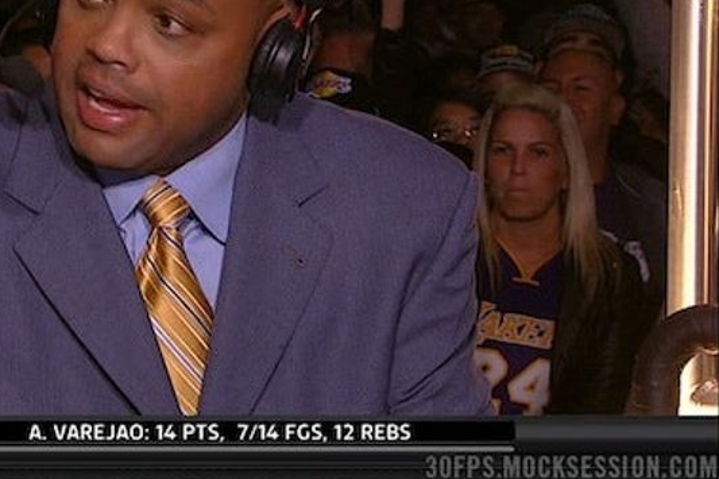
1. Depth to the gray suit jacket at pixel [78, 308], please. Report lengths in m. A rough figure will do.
Estimated at 2.4 metres.
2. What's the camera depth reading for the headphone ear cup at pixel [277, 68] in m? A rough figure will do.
Roughly 2.4 metres.
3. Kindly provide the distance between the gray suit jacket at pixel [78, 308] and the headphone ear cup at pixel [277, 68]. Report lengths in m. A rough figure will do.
Looks like 0.3 metres.
